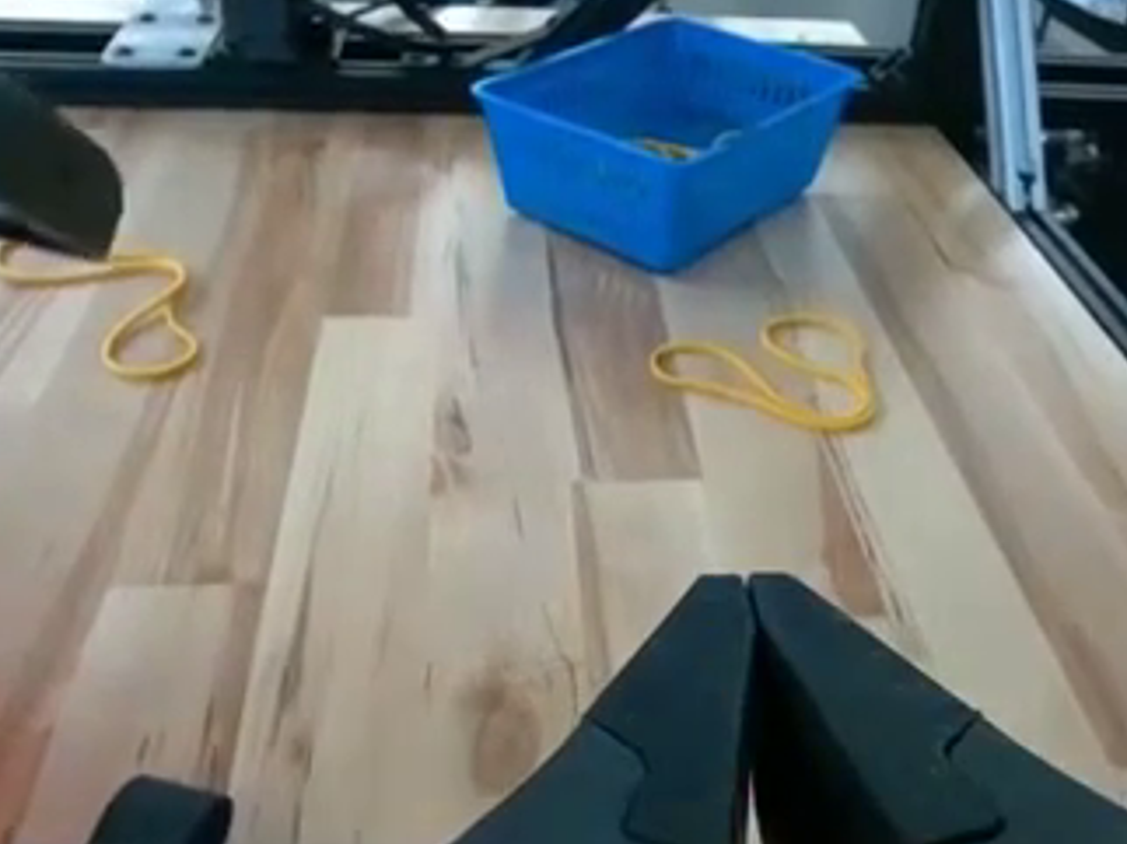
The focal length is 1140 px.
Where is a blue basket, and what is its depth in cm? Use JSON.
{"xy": [680, 85], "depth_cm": 57.9}
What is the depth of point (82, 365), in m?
0.40
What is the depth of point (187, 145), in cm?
54.5
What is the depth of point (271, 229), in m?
0.49
